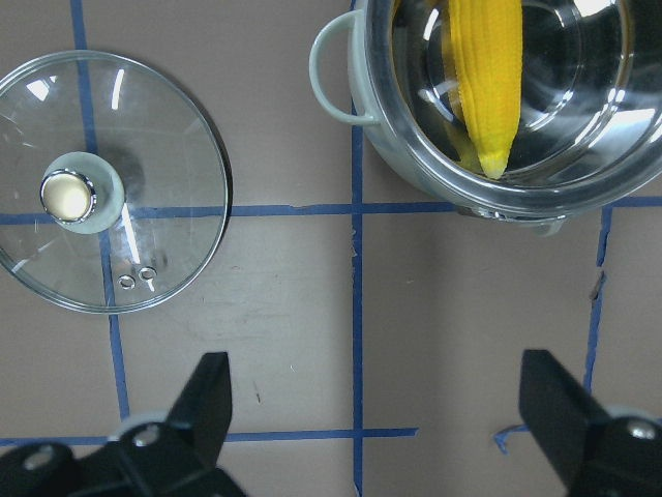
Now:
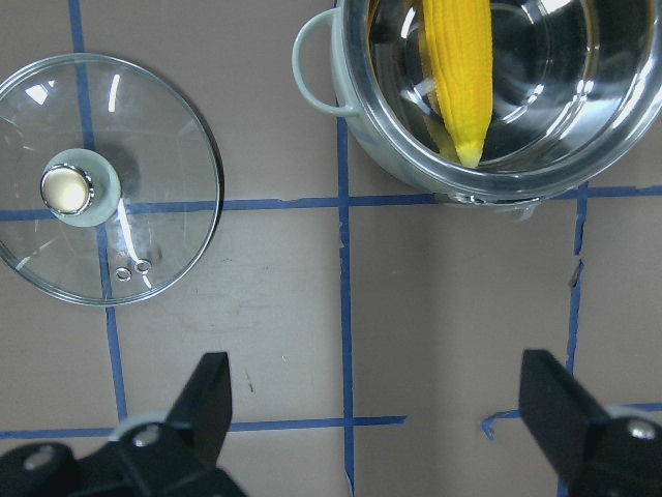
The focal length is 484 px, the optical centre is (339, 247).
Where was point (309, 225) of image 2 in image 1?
[321, 232]
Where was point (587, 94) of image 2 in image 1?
[618, 104]
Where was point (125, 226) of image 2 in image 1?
[130, 232]
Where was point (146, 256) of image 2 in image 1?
[151, 263]
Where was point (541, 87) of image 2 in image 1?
[570, 93]
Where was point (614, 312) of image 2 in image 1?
[636, 325]
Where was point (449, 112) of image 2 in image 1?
[474, 120]
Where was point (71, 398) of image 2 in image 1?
[74, 406]
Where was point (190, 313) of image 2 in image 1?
[196, 321]
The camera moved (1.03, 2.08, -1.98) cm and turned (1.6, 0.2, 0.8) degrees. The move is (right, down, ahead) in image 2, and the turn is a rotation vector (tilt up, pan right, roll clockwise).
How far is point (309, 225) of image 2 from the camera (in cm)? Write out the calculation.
In image 1: (321, 232)
Lens distortion: small
With the camera's turn undone = (321, 232) rotated by (-1.6, -0.2, -0.8) degrees = (319, 246)
Shift in y = 246 - 225 = 21 px
Pixels from centre = 246 - 247 = -1 px
Depth = (focal length * move down - pixels from centre * move ahead) / shift = (484 * 2.08 - (-1) * (-1.98)) / 21 = (1006.72 - 1.98) / 21 = 1004.74 / 21 = 47.8 cm
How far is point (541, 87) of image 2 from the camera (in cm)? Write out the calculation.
In image 1: (570, 93)
Lens distortion: small
With the camera's turn undone = (570, 93) rotated by (-1.6, -0.2, -0.8) degrees = (564, 105)
Shift in x = 564 - 541 = 23 px
Pixels from centre = 564 - 339 = 225 px
Depth = (focal length * move right - pixels from centre * move ahead) / shift = (484 * 1.03 - 225 * (-1.98)) / 23 = (498.52 - (-445.5)) / 23 = 944.02 / 23 = 41.0 cm
